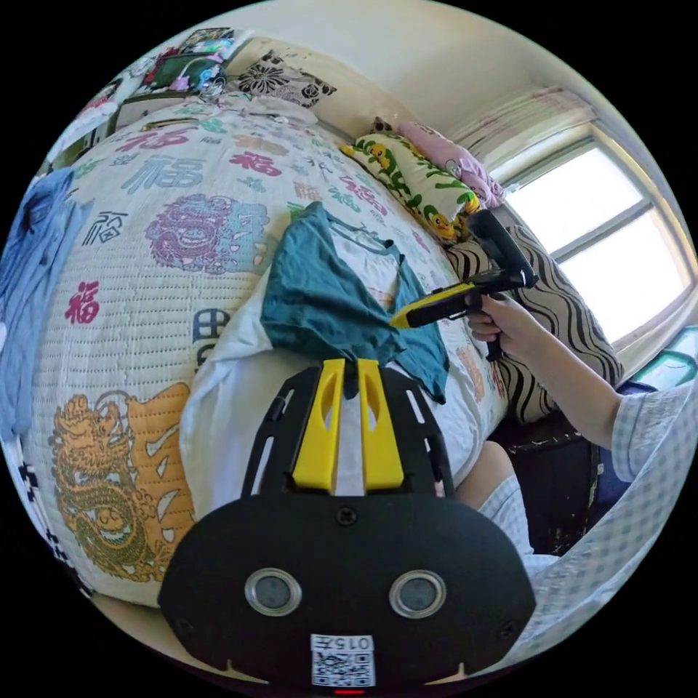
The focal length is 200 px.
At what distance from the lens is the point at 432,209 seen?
89.0 cm

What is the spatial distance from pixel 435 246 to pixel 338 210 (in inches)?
30.49

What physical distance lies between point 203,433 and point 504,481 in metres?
0.575

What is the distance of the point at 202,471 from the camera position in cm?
12.9

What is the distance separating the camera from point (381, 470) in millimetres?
63

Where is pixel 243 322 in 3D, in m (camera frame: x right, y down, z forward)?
(-0.106, -0.033, 0.183)

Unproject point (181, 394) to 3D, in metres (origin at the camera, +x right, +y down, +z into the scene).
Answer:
(-0.153, 0.034, 0.144)

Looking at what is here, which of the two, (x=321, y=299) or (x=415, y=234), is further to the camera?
(x=415, y=234)

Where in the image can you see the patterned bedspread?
(145,240)

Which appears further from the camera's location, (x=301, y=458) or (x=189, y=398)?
(x=189, y=398)

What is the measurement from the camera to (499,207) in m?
1.006

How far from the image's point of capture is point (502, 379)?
874 millimetres

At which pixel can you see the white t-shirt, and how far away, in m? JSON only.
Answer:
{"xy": [342, 305], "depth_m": 0.257}

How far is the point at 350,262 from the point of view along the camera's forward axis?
0.356 m

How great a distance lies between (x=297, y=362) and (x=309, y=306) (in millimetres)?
68

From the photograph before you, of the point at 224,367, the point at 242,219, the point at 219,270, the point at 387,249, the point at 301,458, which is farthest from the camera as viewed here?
the point at 387,249

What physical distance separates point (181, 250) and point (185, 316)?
0.095 meters

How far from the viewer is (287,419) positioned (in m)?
0.081

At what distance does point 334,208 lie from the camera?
0.420m
